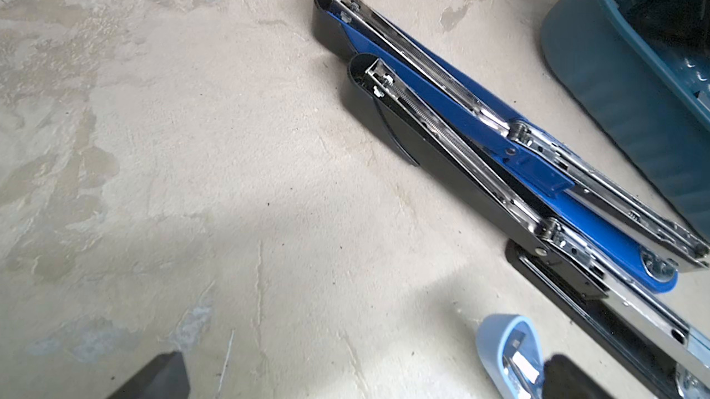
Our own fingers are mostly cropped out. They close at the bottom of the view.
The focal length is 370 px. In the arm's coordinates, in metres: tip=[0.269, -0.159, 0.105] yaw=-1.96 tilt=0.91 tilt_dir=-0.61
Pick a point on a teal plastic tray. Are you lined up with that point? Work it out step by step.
Teal plastic tray: at (657, 142)
Going straight down, the gripper lands at: (304, 361)
Error right in the image ≈ 0.231 m
Error up in the image ≈ 0.122 m
Image right, in the arm's axes = (cos(yaw), sin(yaw)) = (cos(-1.96), sin(-1.96)) = (-0.379, -0.925)
Image up, in the arm's axes = (-sin(yaw), cos(yaw)) = (0.925, -0.379)
Move = error right * image right + error up * image up = 0.231 * (-0.379, -0.925) + 0.122 * (0.925, -0.379) = (0.025, -0.260) m
Target = tip + move = (0.269, -0.159) + (0.025, -0.260) = (0.294, -0.419) m
Distance to move = sqrt(0.025^2 + (-0.260)^2) = 0.261 m
Lined up (within 0.02 m)? 0.261 >= 0.02, so no
